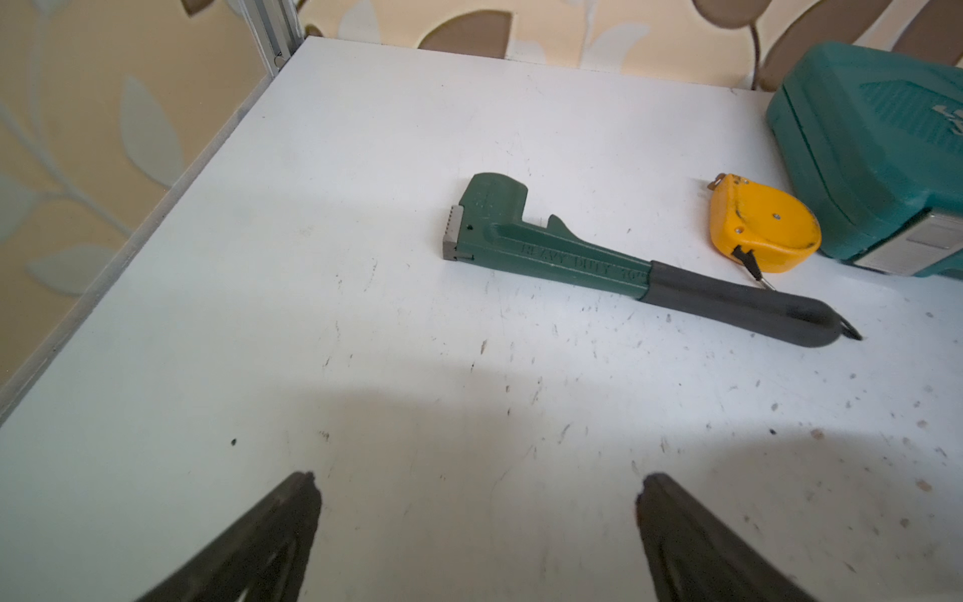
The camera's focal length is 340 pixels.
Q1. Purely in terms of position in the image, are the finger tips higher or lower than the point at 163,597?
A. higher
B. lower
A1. A

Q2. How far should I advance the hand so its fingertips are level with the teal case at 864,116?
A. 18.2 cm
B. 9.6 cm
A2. A

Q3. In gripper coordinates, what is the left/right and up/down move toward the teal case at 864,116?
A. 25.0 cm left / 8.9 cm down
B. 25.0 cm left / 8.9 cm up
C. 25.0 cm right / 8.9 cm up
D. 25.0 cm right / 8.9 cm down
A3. C

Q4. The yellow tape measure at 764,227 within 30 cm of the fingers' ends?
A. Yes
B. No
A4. A

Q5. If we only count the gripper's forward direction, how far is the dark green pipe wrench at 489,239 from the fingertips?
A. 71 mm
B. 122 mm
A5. B

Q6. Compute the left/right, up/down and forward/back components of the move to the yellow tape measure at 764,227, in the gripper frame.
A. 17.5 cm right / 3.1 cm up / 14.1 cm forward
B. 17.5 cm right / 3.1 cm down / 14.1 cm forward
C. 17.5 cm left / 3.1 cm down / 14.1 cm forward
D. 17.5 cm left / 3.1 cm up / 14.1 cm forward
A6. A

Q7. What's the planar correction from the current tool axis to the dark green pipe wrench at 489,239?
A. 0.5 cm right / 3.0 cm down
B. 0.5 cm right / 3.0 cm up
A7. B

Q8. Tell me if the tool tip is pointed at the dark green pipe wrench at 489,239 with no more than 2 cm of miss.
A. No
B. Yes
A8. A

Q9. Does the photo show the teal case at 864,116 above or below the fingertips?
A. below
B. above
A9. B

